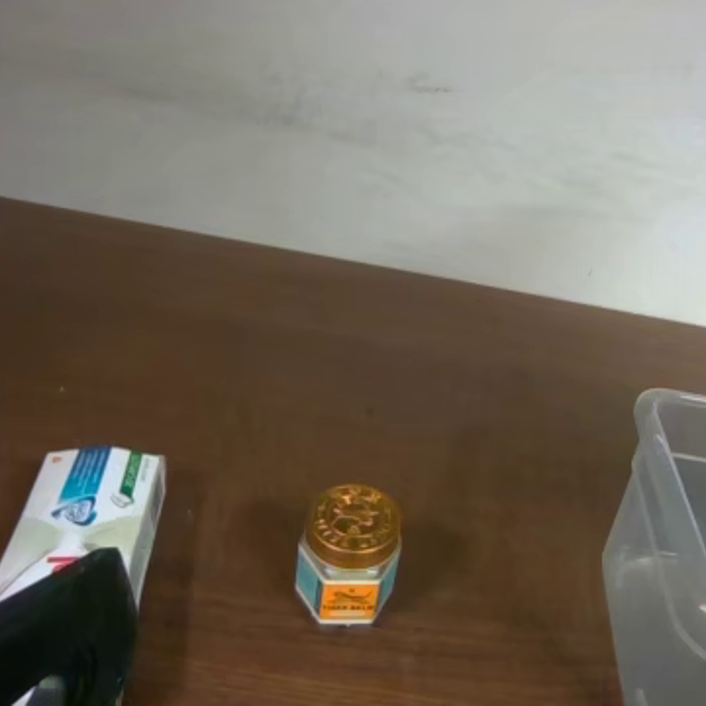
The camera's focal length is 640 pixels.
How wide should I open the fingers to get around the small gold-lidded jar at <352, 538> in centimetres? 4.0 centimeters
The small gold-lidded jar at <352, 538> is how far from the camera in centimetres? 25.5 centimeters
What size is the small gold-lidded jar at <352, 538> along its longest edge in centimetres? 5.9 centimeters
